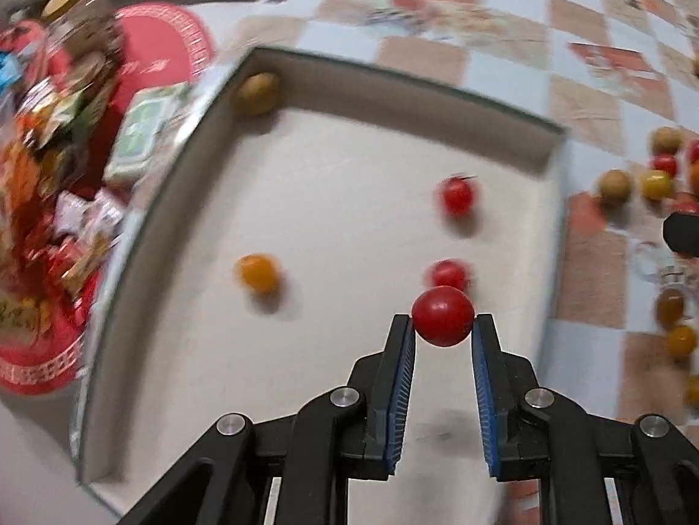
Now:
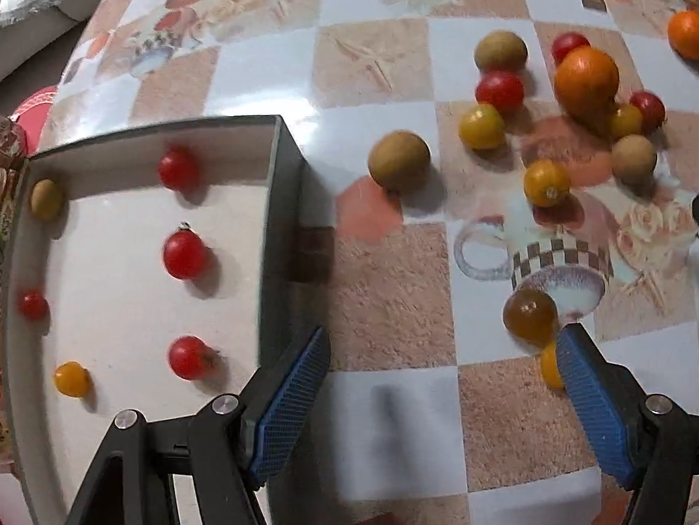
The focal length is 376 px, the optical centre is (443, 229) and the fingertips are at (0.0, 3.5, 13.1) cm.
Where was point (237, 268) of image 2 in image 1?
[496, 223]
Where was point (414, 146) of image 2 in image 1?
[627, 184]
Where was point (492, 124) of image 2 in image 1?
[666, 186]
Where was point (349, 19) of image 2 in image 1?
[570, 77]
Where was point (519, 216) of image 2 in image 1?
[665, 247]
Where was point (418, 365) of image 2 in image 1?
[603, 324]
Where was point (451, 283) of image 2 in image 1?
[626, 276]
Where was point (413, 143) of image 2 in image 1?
[629, 181]
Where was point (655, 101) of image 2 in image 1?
out of view
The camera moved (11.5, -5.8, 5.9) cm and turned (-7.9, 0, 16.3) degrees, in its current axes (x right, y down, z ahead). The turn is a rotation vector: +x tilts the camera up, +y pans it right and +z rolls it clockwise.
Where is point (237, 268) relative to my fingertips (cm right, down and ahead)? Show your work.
Match in image 1: (496, 223)
Lens distortion: too large to triangulate
Depth: about 15.2 cm
Right of the camera: about -9.4 cm
Down from the camera: about 1.8 cm
Offset = (right, down, depth) - fingertips = (-9.4, 1.8, 15.2) - (0.0, 3.5, 13.1) = (-9.4, -1.7, 2.1) cm
Between the fingers? no
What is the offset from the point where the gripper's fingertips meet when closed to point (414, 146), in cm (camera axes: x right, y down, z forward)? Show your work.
Match in image 1: (627, 184)
Lens distortion: too large to triangulate
Depth: about 15.4 cm
Right of the camera = (x - centre x) * depth / focal length = (414 - 443) * 15.4 / 376 = -1.2 cm
Down from the camera = (y - centre y) * depth / focal length = (146 - 229) * 15.4 / 376 = -3.4 cm
Offset = (right, down, depth) - fingertips = (-1.2, -3.4, 15.4) - (0.0, 3.5, 13.1) = (-1.2, -6.9, 2.3) cm
Between the fingers? no
